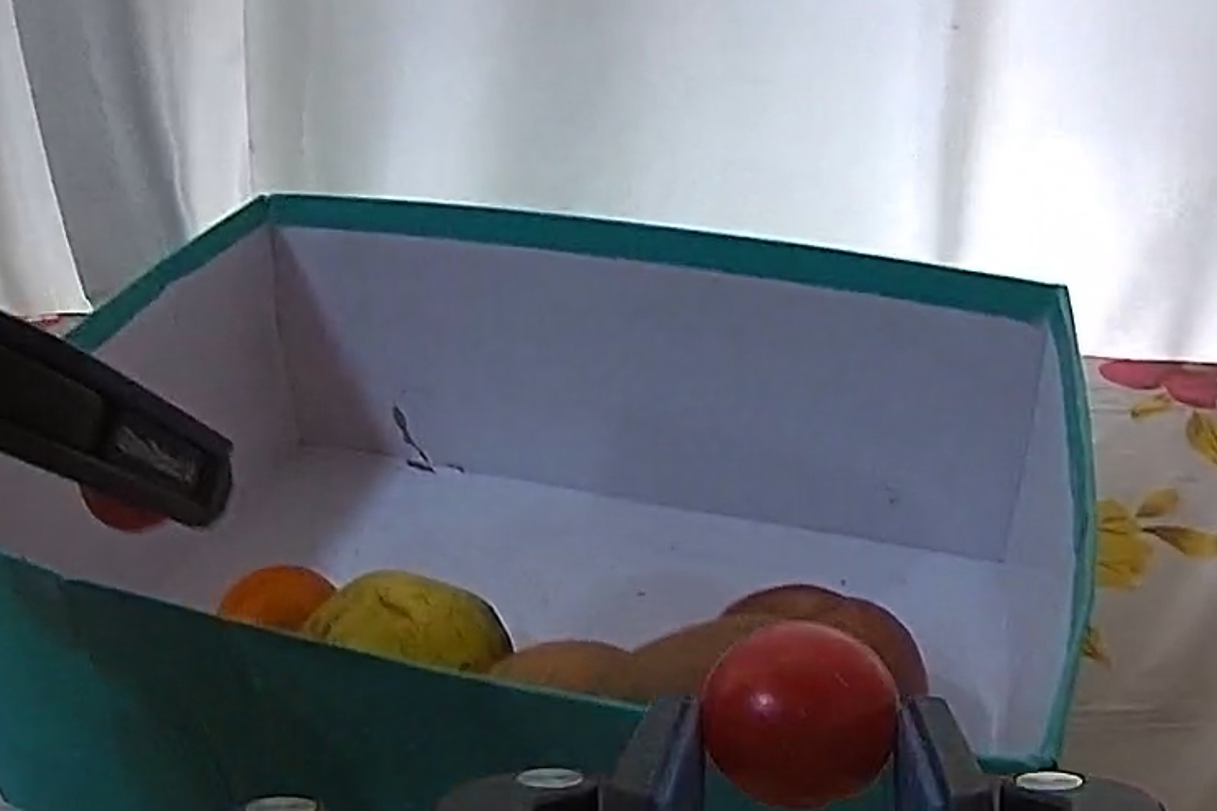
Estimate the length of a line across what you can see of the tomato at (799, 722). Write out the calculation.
Real span ≈ 2.0 cm
Edges: (799, 620), (799, 808)
Span in the image = 808 - 620 = 188 px
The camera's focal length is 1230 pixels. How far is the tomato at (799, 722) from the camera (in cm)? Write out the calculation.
Distance = focal length * real span / span in the image = 1230 * 2.0 / 188 = 13.1 cm
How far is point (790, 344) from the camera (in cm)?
40.0
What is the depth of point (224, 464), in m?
0.207
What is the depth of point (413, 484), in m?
0.447
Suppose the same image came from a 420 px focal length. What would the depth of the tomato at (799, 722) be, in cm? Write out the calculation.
Distance = focal length * real span / span in the image = 420 * 2.0 / 188 = 4.5 cm
